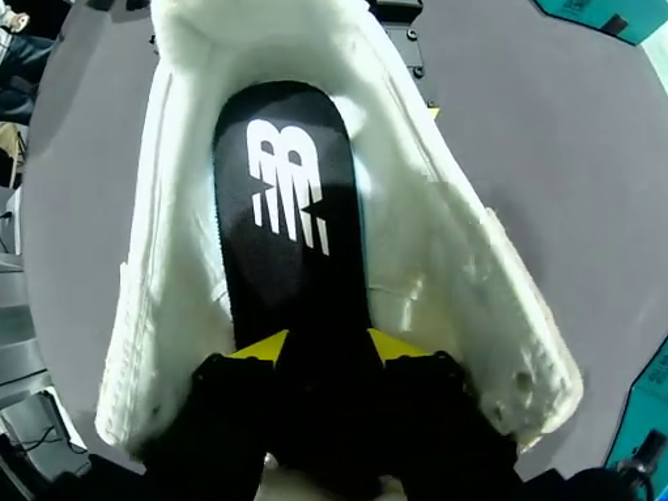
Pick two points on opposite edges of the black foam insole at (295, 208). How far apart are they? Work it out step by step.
Real size ≈ 5.5 cm
Edges: (218, 220), (357, 200)
Size in pixels = √((357 − 218)² + (220 − 200)²) = 140 px
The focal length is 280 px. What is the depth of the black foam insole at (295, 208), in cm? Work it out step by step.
Depth = focal length × real size ÷ size in pixels = 280 × 5.5 ÷ 140 = 11.0 cm
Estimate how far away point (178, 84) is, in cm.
6.4
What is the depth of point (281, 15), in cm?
6.2
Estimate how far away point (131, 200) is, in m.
0.154
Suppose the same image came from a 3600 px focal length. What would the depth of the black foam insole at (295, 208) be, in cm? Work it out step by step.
Depth = focal length × real size ÷ size in pixels = 3600 × 5.5 ÷ 140 = 141.4 cm
